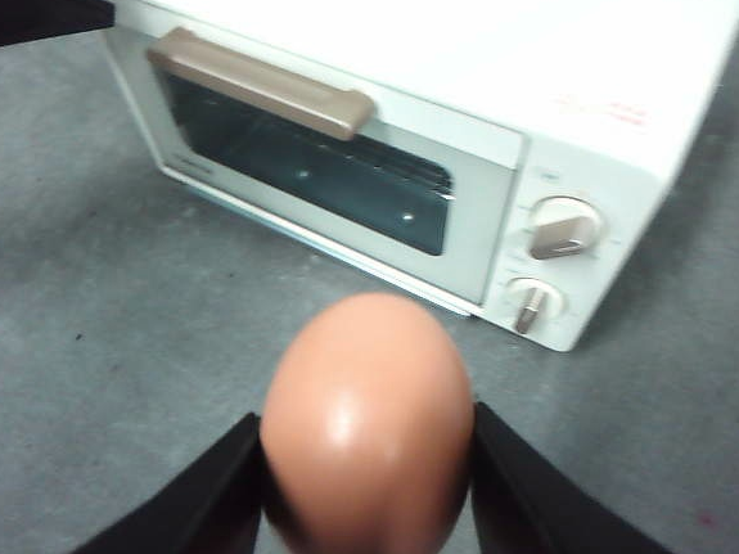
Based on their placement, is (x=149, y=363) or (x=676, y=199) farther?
(x=676, y=199)

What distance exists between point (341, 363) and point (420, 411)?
0.015 metres

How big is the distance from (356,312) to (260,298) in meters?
0.361

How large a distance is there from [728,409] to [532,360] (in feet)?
0.427

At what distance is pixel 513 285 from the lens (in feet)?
1.178

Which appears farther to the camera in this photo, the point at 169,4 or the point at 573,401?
the point at 573,401

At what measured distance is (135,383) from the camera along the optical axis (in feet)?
1.377

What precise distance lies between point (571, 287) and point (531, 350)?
0.104m

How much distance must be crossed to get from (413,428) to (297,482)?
0.021m

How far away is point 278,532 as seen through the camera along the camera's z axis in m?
0.100

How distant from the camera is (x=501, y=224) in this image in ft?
1.067

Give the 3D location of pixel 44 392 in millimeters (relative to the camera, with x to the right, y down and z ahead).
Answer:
(-236, 84, 418)

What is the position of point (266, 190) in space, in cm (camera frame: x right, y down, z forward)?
(-7.8, -6.5, 43.8)

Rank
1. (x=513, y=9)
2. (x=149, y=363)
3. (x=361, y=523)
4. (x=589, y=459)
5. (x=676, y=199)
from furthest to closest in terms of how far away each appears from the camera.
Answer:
(x=676, y=199) > (x=149, y=363) > (x=589, y=459) > (x=513, y=9) > (x=361, y=523)

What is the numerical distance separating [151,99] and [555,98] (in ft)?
0.960

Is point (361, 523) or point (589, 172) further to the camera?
point (589, 172)

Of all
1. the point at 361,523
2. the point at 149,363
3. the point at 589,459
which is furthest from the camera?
the point at 149,363

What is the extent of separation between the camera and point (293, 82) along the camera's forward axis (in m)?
0.306

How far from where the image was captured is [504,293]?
372 mm

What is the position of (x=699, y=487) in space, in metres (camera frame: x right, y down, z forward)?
(0.209, 0.133, 0.367)

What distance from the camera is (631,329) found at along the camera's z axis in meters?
0.430

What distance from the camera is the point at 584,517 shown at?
7.8 cm

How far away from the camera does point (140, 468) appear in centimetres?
38.6
